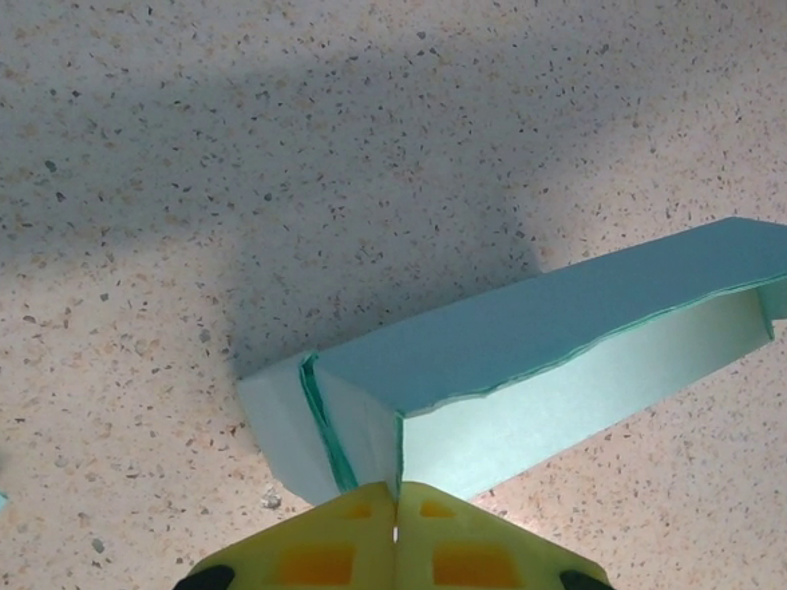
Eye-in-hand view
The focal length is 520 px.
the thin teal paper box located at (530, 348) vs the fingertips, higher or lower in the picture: Higher
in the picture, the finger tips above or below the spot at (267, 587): Above
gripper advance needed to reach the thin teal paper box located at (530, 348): 2.9 cm
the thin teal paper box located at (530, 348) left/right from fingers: Right by 2.8 cm
